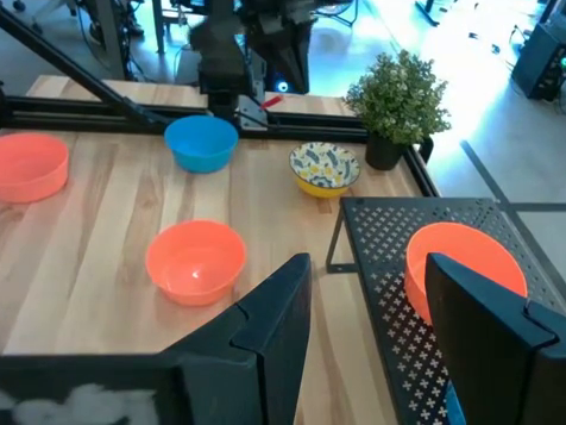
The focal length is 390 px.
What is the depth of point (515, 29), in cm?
435.5
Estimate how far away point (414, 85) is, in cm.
62.0
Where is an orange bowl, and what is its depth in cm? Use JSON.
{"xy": [16, 163], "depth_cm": 57.2}
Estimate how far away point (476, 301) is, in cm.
7.6
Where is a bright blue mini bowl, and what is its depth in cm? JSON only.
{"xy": [201, 137], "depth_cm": 69.6}
